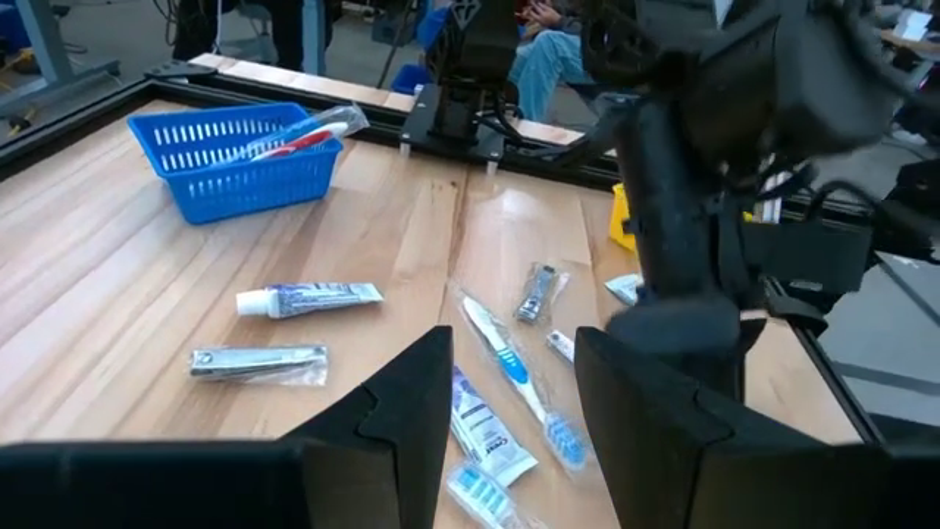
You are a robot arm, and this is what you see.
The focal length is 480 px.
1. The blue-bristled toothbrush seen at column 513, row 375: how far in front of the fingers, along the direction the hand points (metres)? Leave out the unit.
0.195
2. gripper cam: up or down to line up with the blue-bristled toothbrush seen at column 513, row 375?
down
